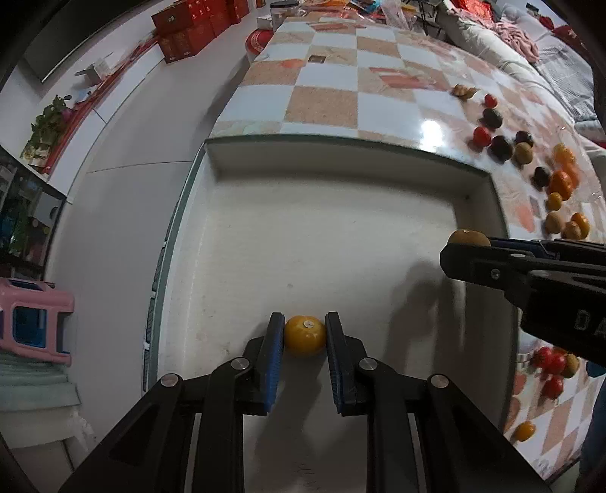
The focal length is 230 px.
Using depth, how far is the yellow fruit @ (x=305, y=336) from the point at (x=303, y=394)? 1.8 inches
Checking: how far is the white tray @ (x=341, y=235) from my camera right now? 5.8 inches
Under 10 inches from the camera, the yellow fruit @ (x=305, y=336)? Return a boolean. True
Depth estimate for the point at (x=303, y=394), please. 4.7 inches
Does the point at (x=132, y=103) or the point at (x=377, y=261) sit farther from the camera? The point at (x=132, y=103)
